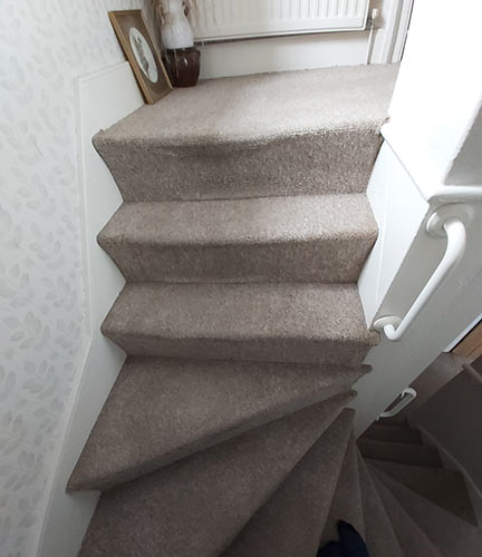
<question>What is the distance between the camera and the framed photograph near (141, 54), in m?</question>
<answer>roughly 1.203 meters</answer>
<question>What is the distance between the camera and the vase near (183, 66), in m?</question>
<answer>roughly 1.331 meters</answer>
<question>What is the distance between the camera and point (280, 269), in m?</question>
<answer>roughly 1.036 meters</answer>
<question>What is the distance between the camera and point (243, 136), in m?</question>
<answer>roughly 0.940 meters</answer>
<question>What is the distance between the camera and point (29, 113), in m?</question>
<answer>roughly 0.782 meters</answer>
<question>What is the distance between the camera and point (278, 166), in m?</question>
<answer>roughly 0.998 meters</answer>
